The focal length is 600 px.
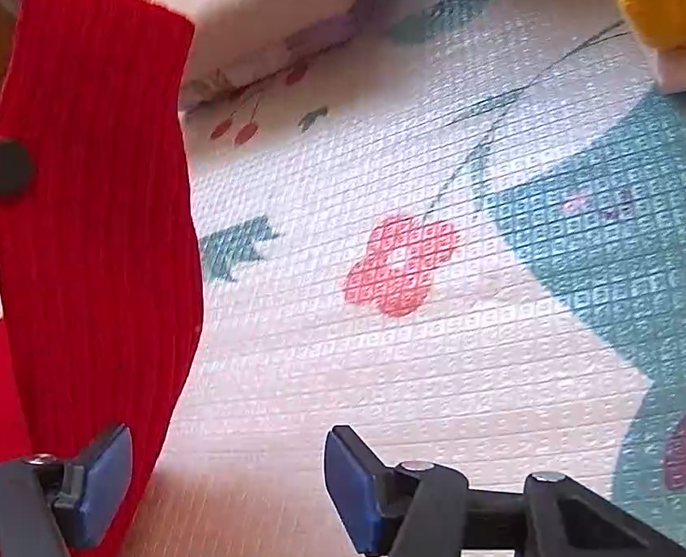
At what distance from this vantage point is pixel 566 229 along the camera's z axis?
22.4cm

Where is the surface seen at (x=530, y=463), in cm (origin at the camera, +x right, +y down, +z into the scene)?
(6.1, 5.7, 17.7)

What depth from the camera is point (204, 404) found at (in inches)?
11.12

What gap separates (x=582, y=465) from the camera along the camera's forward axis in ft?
0.55

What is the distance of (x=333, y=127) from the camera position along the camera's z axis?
37.4 centimetres

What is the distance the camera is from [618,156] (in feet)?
0.74

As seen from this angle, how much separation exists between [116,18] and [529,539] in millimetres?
192

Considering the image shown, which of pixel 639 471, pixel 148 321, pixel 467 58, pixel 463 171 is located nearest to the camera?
pixel 639 471

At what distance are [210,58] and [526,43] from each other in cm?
25.4

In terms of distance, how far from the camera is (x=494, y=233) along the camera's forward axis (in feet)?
0.80

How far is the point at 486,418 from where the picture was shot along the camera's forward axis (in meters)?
0.20

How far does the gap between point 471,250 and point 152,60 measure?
0.473 feet

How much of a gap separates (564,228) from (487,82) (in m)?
0.12

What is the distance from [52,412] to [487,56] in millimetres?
287

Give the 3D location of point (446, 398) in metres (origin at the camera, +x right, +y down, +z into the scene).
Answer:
(0.038, 0.042, 0.210)

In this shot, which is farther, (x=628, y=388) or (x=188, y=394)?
(x=188, y=394)

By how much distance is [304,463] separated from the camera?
8.97 inches

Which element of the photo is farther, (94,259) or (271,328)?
(271,328)

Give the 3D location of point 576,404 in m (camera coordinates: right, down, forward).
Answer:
(0.076, 0.039, 0.181)

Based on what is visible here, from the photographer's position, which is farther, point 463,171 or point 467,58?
point 467,58

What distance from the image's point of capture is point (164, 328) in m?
0.21

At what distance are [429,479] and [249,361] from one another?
0.653 feet

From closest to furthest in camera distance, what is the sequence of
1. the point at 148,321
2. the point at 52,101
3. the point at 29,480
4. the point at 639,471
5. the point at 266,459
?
the point at 29,480 < the point at 639,471 < the point at 52,101 < the point at 148,321 < the point at 266,459
